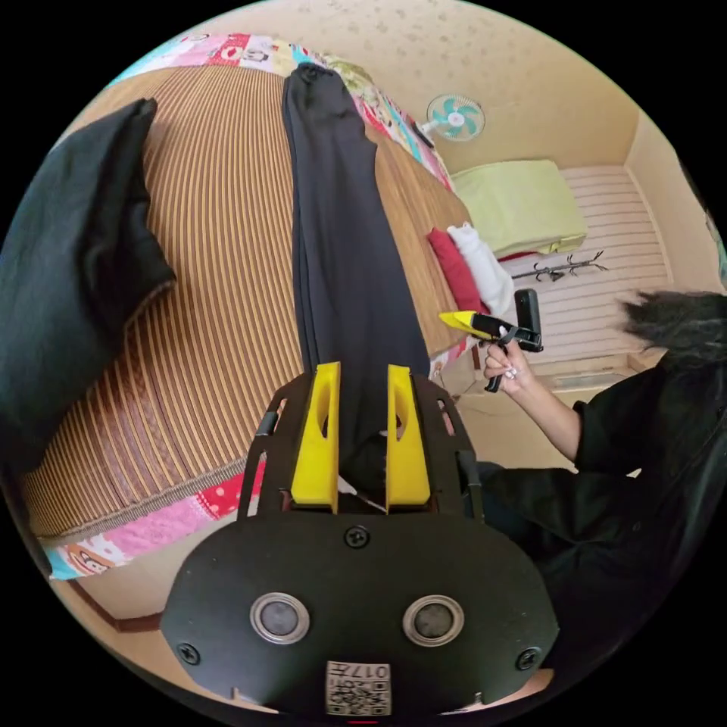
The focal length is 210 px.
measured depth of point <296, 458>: 72 millimetres.
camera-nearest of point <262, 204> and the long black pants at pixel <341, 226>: Point <262, 204>.
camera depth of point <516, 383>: 334 millimetres.
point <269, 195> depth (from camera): 205 millimetres.
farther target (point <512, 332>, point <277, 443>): Point <512, 332>.
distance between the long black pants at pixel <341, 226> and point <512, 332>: 315 millimetres.
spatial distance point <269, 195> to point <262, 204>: 23 millimetres.
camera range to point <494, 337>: 317 millimetres.
